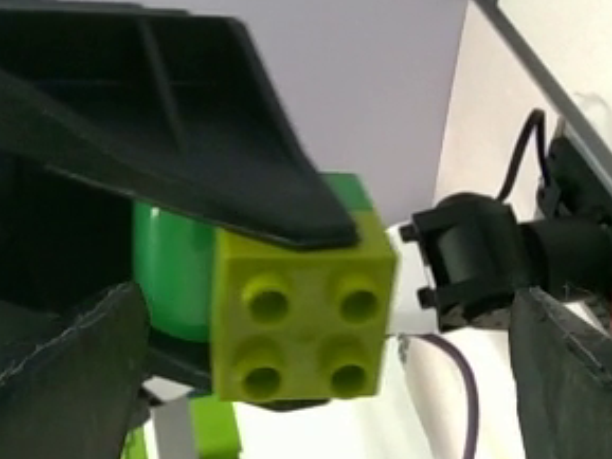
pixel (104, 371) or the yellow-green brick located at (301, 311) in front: pixel (104, 371)
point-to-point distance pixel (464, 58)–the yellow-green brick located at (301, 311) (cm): 69.2
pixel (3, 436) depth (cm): 9.3
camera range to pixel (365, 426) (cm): 258.3
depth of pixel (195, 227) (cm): 16.1
